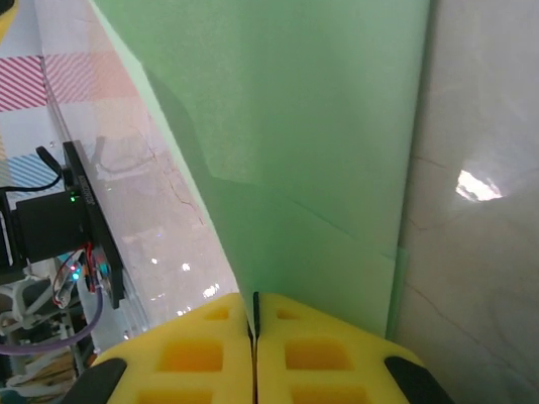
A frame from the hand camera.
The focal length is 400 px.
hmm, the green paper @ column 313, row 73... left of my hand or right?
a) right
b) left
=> a
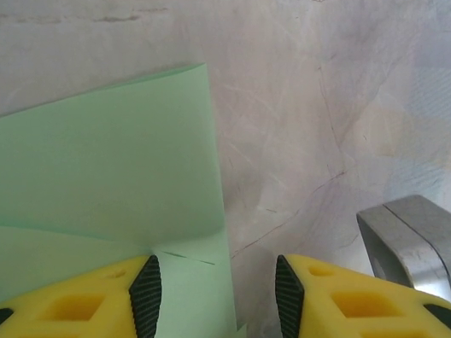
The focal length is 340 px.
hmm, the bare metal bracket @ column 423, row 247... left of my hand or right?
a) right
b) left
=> a
